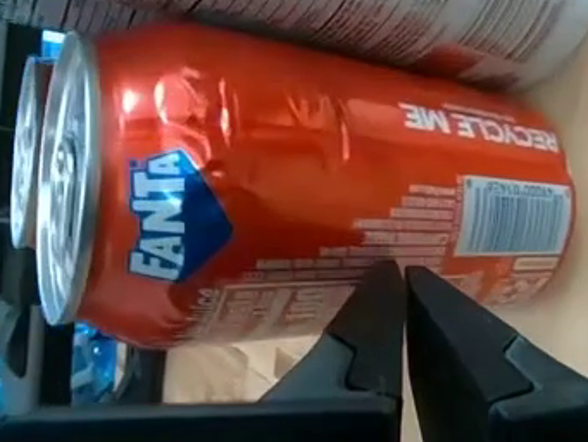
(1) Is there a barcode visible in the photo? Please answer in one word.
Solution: Yes
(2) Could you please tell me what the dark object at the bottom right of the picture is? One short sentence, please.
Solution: It is the robot's or hand-held tool's black gripper.
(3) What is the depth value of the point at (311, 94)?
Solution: 4.1 inches
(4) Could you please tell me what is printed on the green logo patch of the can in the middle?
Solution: The patch is blue; it says FANTA.
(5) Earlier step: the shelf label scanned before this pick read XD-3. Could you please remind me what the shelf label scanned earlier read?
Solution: It read XD-3.
